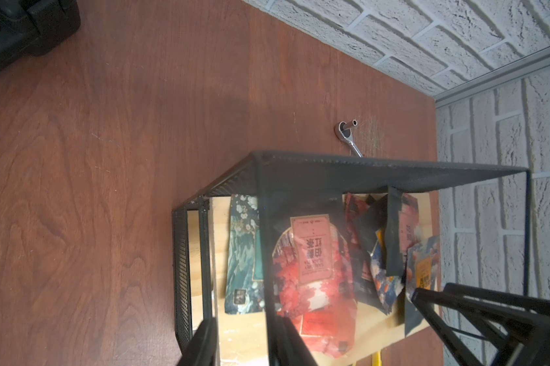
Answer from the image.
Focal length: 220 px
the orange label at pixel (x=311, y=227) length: 1.9 inches
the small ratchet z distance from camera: 17.8 inches
